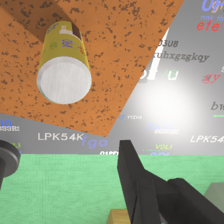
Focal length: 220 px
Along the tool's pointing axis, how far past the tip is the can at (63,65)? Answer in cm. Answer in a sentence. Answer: That'd be 9 centimetres.
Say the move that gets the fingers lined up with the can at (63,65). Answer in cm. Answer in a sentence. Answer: Slide 0 centimetres to the right and 2 centimetres up.
